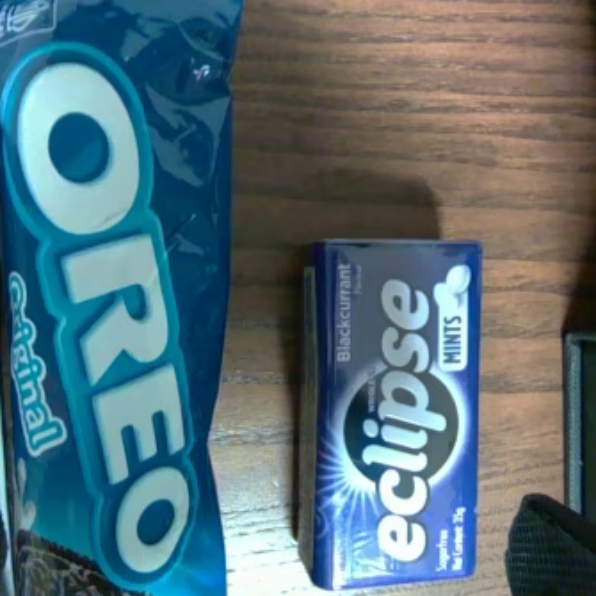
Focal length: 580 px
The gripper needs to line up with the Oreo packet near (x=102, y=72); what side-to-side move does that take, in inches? Left 1.0 inches.
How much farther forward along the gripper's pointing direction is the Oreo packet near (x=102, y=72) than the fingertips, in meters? 0.034 meters.
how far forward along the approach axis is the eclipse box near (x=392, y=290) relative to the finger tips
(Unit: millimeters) 42 millimeters.
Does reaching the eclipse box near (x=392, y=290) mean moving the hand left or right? Right.
